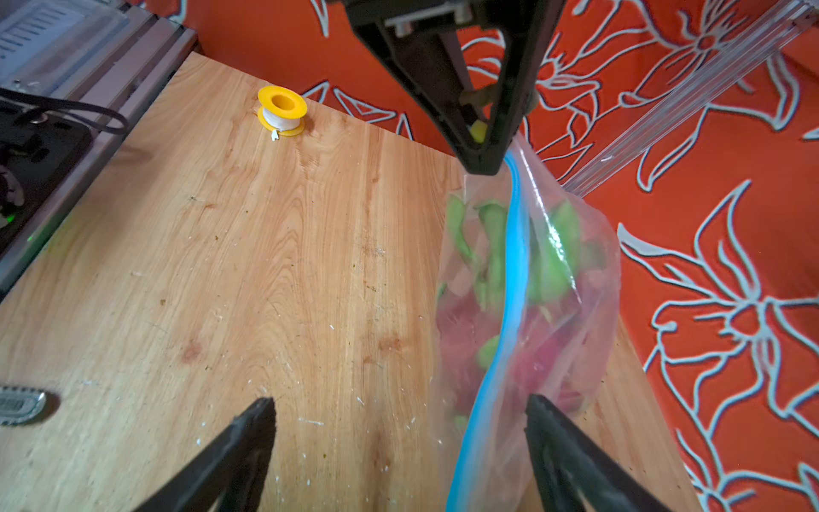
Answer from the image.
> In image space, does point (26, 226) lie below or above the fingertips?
In the image, point (26, 226) is above the fingertips.
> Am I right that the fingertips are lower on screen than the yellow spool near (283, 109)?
Yes.
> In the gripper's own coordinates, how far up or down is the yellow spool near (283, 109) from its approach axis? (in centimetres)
It's 7cm up.
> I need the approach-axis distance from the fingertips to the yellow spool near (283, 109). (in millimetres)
Around 354mm to go.
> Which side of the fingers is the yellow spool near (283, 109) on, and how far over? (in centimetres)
From here, 16cm left.
